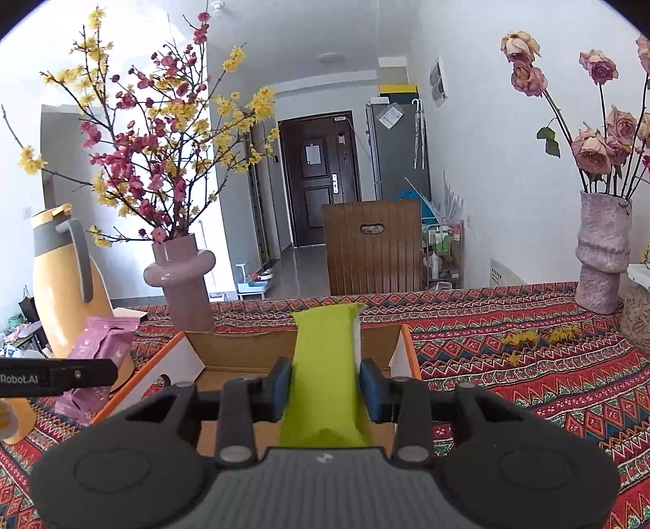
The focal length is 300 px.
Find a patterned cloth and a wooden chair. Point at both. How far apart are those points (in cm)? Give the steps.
Patterned cloth: at (527, 346), depth: about 37.8 cm
Wooden chair: at (373, 248), depth: about 116.2 cm
Gap in the image plane: about 28.0 cm
Depth gap = 116.2 - 37.8 = 78.4 cm
Distance = sqrt(gap in the image plane^2 + depth gap^2) = sqrt(28.0^2 + 78.4^2) = 83.2 cm
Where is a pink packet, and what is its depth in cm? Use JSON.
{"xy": [101, 346], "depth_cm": 17.2}
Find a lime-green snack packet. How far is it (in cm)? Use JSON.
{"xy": [325, 366], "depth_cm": 12.0}
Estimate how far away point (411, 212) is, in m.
1.094
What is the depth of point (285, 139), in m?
4.233
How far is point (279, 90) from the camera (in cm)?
370.4
